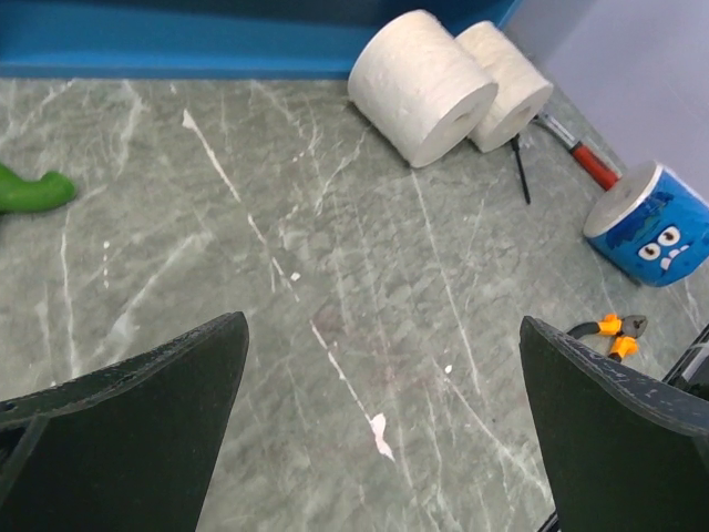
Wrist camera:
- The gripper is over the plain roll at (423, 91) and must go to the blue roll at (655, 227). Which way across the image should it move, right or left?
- right
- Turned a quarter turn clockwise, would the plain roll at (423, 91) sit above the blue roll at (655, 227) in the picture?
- yes
